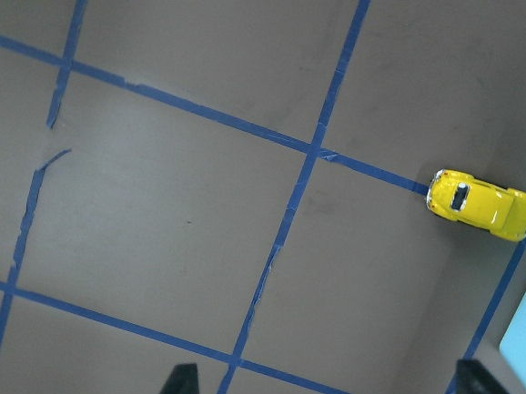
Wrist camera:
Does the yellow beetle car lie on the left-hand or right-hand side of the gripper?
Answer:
Right.
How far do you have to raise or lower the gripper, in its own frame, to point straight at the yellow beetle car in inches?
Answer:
2.0 in up.
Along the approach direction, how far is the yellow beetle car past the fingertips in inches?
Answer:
9.4 in.
